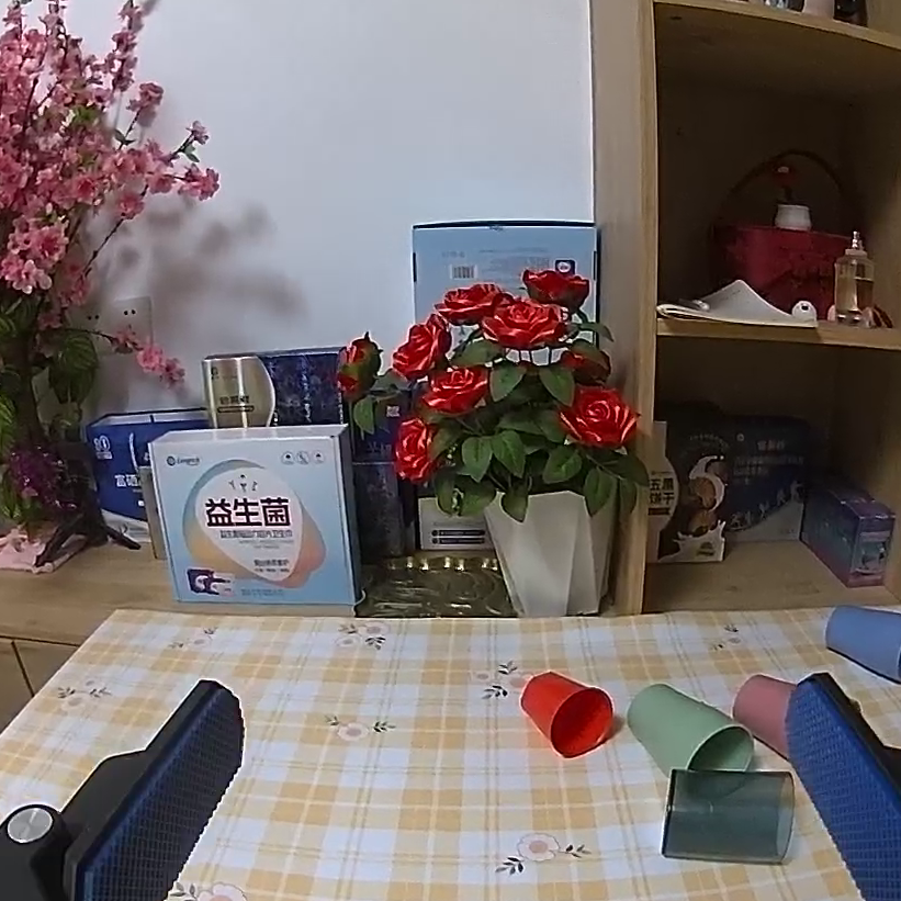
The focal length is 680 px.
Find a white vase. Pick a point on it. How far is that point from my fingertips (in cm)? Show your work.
Where the fingertips would meet: pixel (509, 664), depth ≈ 13.1 cm
White vase: pixel (554, 558), depth ≈ 79.5 cm
Forward = object depth - fingertip depth = 79.5 - 13.1 = 66.4 cm
Right of the fingertips ≈ 5.2 cm
Down from the fingertips ≈ 4.8 cm
Straight-line distance = √(forward² + right² + down²) = √(66.4² + 5.2² + 4.8²) = 66.8 cm
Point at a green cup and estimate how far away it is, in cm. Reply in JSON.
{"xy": [676, 727], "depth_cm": 51.2}
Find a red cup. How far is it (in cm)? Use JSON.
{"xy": [572, 717], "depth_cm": 58.6}
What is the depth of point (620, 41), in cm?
68.2
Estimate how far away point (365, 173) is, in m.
0.989
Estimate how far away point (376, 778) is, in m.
0.531
